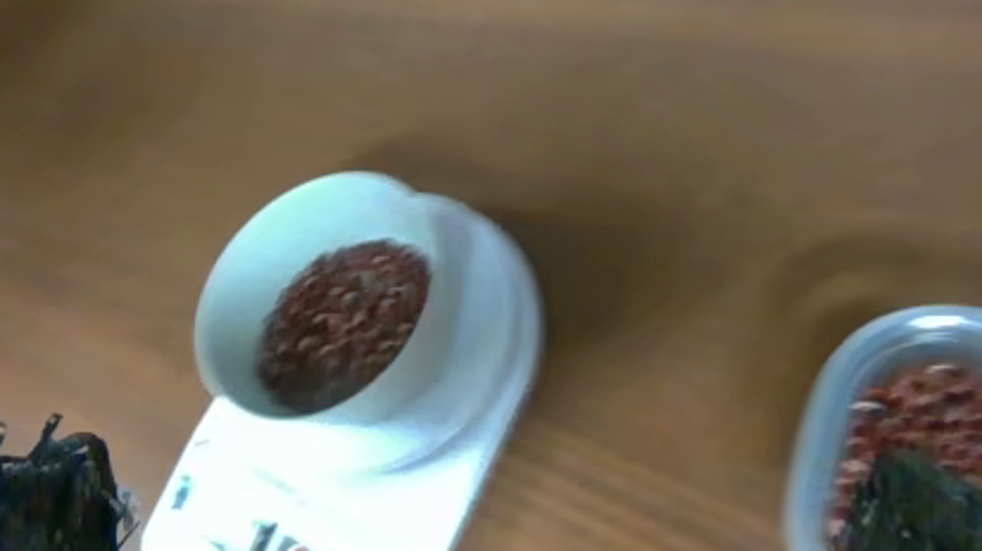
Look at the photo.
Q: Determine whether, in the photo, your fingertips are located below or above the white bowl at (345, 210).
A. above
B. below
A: B.
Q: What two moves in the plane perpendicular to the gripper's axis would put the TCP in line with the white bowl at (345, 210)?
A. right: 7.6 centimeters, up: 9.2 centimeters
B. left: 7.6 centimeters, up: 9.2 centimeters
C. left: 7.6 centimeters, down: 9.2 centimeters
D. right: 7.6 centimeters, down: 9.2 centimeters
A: C.
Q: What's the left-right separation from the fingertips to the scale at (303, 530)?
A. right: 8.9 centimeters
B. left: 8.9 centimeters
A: B.
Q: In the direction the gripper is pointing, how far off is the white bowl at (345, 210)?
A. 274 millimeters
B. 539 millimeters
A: A.
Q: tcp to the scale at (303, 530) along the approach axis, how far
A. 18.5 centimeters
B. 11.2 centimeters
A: A.
